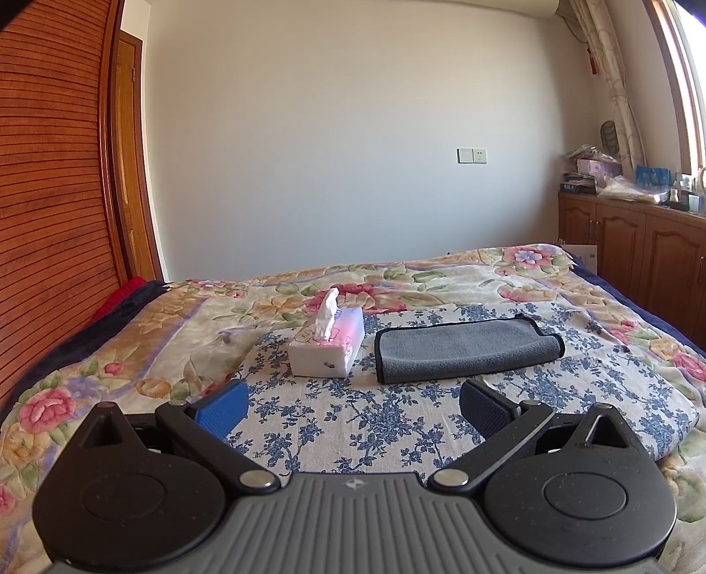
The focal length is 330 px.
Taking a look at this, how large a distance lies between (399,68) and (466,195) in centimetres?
81.0

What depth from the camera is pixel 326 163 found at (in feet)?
5.310

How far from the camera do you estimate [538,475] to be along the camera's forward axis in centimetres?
5.3

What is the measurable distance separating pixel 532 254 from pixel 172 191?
1873 millimetres

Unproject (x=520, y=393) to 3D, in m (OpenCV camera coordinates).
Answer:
(0.212, 0.114, 0.378)

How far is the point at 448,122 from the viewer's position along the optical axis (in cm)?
153.0

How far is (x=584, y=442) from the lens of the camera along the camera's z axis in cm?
6.2

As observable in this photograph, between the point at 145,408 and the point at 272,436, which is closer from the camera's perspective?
the point at 272,436

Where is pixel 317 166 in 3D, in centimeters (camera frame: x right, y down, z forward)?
(-20.6, -73.5, 162.3)

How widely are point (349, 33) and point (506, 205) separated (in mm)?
1323

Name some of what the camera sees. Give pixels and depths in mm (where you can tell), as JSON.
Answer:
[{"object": "slatted wooden wardrobe", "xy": [49, 199]}, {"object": "grey towel", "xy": [468, 350]}, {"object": "blue-flowered cloth", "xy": [375, 420], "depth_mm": 371}]

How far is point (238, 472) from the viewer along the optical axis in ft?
0.197

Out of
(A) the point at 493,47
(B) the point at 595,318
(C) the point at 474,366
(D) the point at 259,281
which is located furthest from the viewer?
(A) the point at 493,47

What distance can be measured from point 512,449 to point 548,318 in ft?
2.028

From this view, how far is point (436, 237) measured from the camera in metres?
1.756

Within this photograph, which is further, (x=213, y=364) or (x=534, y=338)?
(x=213, y=364)

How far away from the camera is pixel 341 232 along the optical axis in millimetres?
1751

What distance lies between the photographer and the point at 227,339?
0.675 meters
